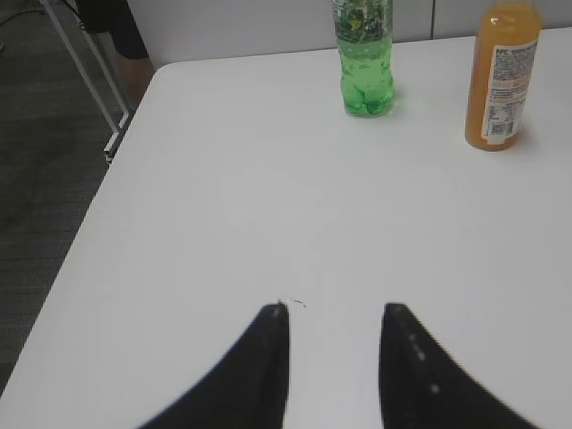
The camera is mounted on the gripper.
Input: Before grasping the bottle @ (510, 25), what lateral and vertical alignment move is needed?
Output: right: 0.15 metres and up: 0.07 metres
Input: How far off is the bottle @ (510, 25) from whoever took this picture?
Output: 0.41 metres
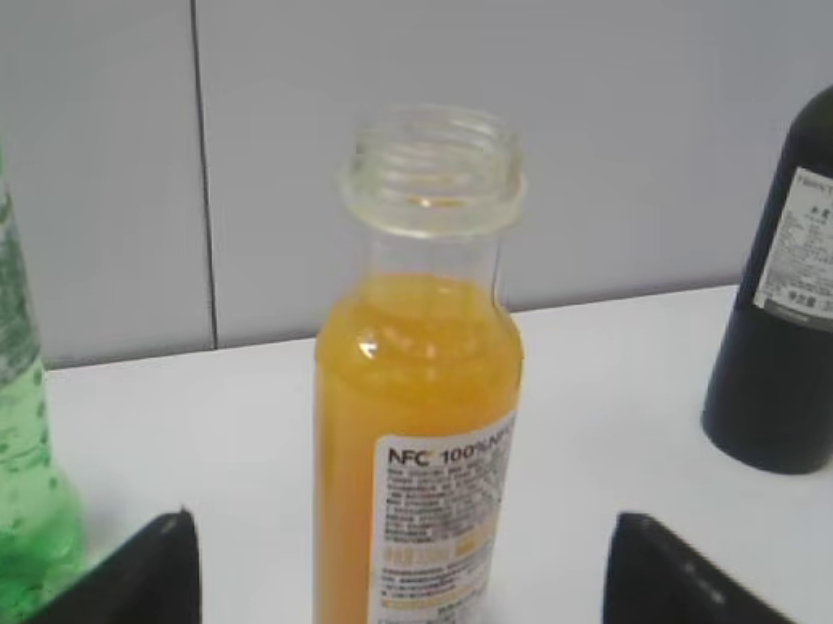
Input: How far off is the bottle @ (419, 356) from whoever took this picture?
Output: 0.17 metres
